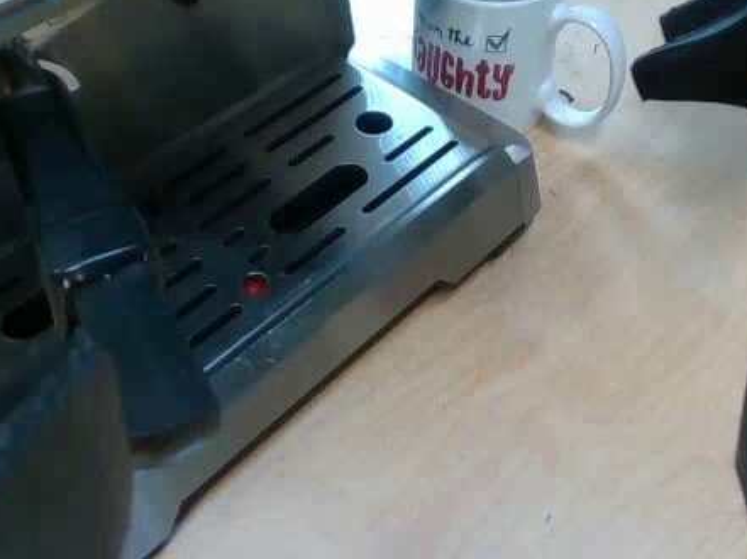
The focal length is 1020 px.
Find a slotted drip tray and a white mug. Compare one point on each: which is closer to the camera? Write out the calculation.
Slotted drip tray: at (263, 204), depth ≈ 45.9 cm
White mug: at (492, 12), depth ≈ 51.6 cm
Compare the depths: 45.9 < 51.6
Closer: slotted drip tray
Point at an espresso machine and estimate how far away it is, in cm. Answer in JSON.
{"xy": [82, 283], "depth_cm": 23.7}
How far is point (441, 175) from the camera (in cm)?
47.7
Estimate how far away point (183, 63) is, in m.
0.460
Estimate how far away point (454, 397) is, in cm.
45.0
